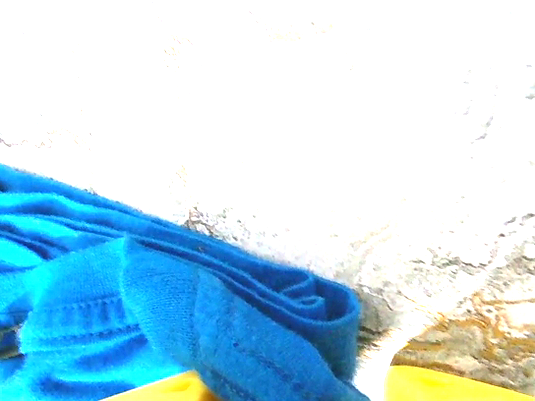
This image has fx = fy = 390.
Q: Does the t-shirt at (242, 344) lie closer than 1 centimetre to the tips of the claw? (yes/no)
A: No
